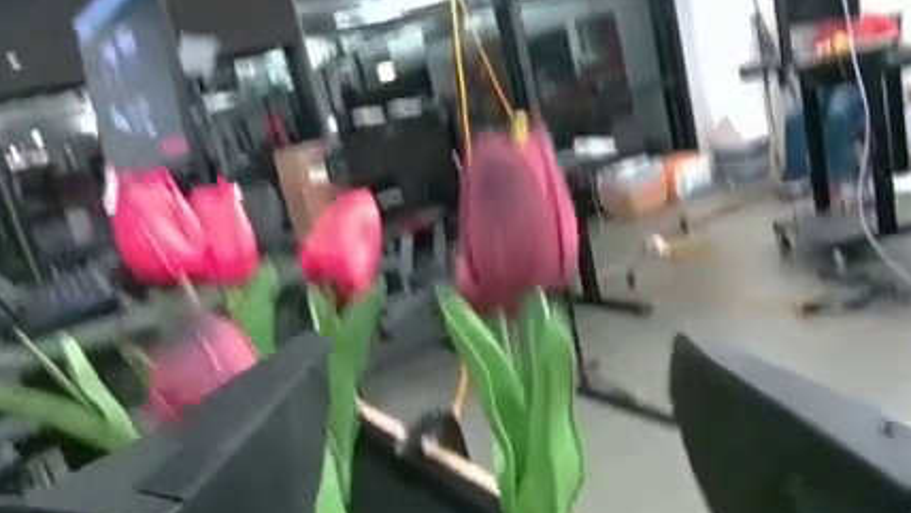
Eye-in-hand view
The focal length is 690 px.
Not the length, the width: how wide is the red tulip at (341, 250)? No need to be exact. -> 3cm
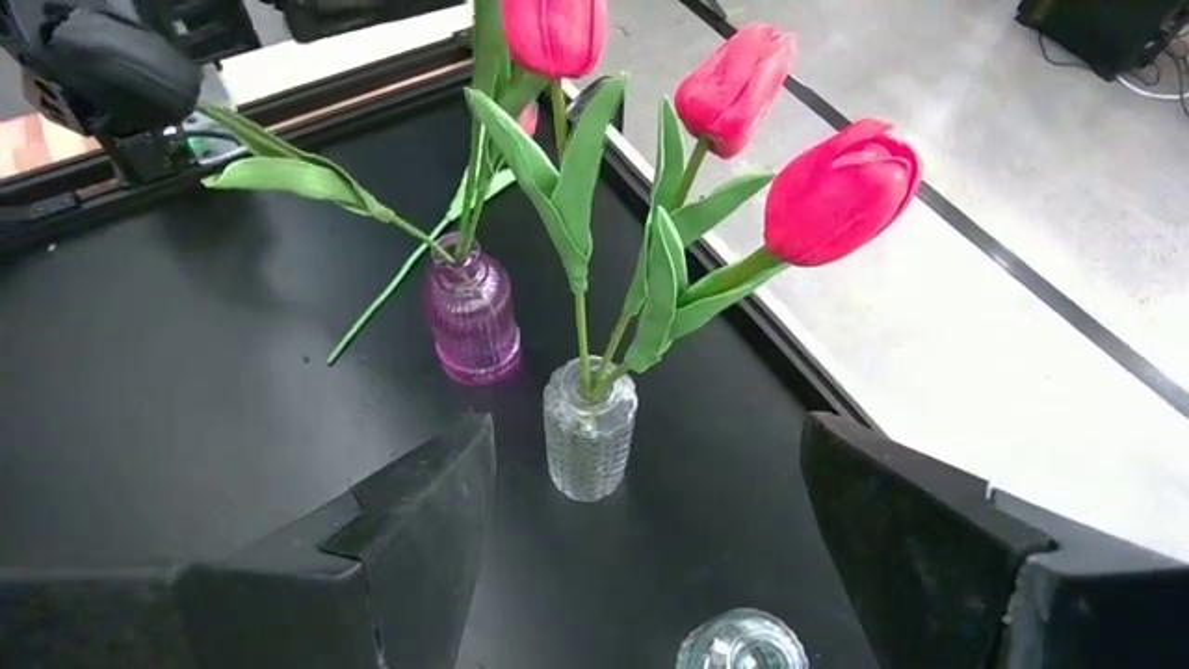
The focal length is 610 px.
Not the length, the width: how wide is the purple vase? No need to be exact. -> 6cm
